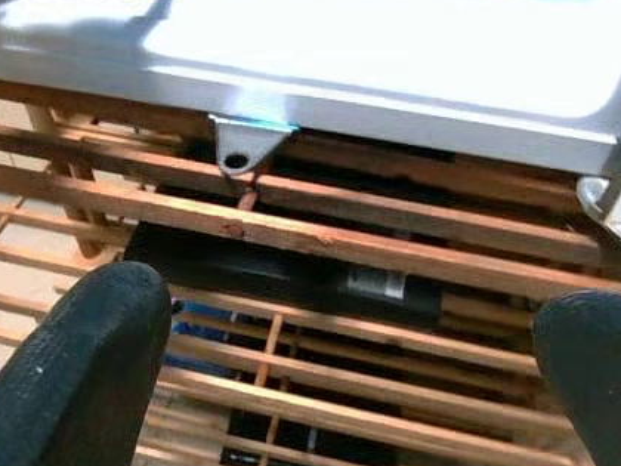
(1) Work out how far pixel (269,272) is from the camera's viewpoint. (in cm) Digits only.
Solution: 40.2
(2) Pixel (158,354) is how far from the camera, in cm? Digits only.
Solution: 9.3
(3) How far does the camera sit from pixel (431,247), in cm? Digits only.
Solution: 30.3
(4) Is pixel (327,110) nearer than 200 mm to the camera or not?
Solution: No
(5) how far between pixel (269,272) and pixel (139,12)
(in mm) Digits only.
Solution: 178
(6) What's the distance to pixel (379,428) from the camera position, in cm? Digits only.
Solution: 40.5
